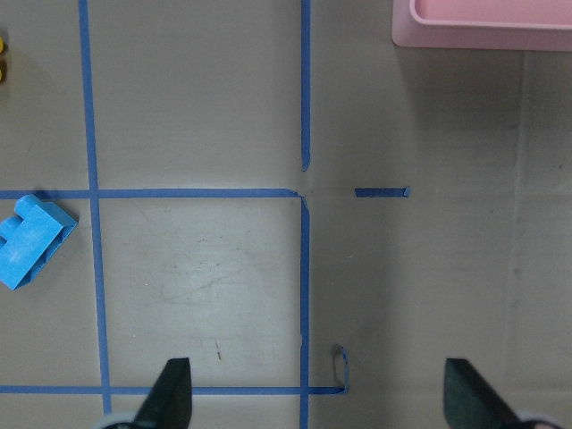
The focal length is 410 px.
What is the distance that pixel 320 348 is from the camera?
1.616 ft

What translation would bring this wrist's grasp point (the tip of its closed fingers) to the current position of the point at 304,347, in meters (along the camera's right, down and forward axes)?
(0.007, 0.098, 0.332)

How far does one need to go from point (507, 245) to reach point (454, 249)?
0.199 ft

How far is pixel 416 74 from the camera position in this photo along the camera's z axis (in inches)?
17.76

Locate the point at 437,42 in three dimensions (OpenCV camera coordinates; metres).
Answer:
(0.148, -0.173, 0.411)

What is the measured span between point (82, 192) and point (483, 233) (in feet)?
1.508

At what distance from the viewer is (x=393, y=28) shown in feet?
1.408

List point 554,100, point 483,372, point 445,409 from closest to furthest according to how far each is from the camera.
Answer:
point 445,409 < point 554,100 < point 483,372

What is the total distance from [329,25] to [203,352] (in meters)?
0.398

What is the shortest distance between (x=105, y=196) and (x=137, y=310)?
5.44 inches

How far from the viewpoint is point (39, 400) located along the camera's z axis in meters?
0.504

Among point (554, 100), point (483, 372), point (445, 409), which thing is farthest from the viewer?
point (483, 372)

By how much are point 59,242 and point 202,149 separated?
0.635ft

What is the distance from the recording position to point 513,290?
0.482 metres

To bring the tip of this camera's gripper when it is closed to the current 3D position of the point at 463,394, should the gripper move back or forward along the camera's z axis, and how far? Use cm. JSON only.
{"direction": "back", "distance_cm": 3.1}

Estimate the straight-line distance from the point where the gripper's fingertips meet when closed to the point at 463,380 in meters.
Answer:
0.053

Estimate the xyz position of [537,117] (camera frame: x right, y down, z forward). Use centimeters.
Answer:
(27.5, -10.9, 45.7)

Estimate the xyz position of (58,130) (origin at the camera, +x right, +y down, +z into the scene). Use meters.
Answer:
(-0.256, -0.096, 0.461)

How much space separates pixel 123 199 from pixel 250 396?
277mm

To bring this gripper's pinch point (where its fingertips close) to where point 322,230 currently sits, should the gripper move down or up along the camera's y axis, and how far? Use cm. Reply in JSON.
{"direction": "up", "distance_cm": 4.2}

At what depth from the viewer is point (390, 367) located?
1.624ft

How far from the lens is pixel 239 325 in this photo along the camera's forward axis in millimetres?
490

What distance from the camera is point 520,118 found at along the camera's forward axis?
457 millimetres

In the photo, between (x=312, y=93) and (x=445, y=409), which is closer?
(x=445, y=409)

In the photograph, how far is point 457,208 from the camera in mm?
470

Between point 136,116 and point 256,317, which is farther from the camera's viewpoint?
point 256,317

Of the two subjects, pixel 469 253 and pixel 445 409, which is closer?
pixel 445 409
